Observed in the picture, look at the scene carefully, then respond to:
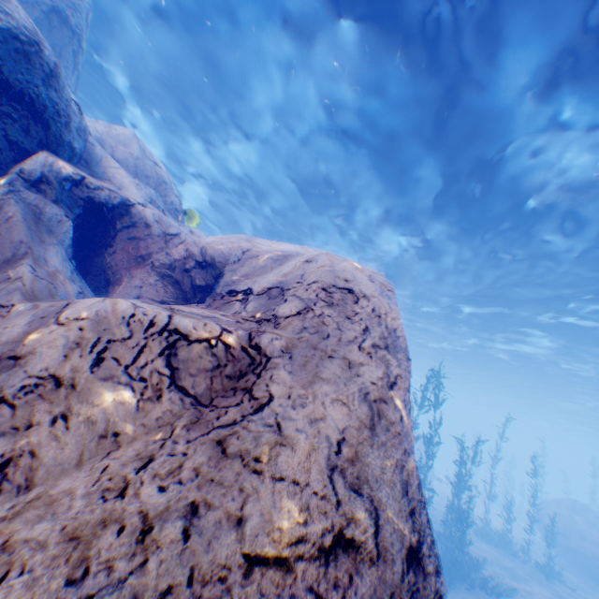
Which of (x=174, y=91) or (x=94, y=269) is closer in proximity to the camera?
(x=94, y=269)

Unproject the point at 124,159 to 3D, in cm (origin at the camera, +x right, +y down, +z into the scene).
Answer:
(-427, -342, 732)

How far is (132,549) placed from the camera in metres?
1.42

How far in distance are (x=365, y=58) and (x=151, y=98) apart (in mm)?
9313

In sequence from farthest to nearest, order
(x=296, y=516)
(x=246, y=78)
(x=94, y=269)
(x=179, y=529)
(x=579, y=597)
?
(x=579, y=597)
(x=246, y=78)
(x=94, y=269)
(x=296, y=516)
(x=179, y=529)

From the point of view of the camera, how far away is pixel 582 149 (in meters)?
8.35

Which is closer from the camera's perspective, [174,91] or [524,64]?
[524,64]

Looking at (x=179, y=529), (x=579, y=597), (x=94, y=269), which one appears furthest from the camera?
(x=579, y=597)

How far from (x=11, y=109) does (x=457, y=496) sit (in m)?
18.7

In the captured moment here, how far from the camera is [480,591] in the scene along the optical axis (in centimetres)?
1168

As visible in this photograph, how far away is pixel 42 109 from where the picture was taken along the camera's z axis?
413cm

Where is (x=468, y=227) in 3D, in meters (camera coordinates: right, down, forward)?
(7.25, -3.07, 12.85)

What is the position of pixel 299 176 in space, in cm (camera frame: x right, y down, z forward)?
(2, -563, 1371)

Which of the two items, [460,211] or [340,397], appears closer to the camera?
[340,397]

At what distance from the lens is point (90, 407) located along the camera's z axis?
6.64 ft

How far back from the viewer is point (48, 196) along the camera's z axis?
13.1ft

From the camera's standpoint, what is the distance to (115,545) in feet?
4.72

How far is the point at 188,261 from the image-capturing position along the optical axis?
5199 millimetres

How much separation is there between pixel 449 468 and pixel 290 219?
7599 cm

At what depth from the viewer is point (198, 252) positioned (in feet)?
16.9

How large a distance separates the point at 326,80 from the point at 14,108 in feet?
26.6

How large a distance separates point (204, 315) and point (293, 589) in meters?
2.18

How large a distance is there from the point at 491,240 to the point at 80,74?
51.2 feet
